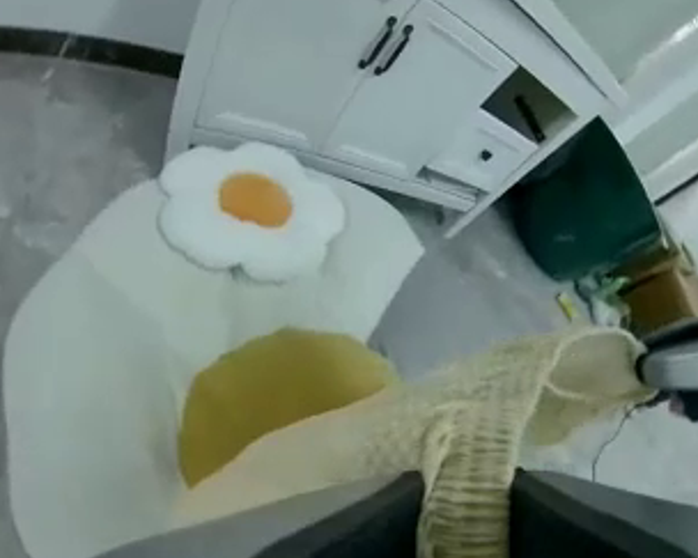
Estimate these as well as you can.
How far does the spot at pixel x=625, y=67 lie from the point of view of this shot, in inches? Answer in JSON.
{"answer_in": 48.3}
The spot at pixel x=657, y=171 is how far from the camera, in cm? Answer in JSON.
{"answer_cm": 190.6}
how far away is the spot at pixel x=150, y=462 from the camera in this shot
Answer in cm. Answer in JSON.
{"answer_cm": 40.6}
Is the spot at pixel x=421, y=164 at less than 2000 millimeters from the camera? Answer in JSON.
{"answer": true}
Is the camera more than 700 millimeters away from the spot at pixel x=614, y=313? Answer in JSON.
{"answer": true}
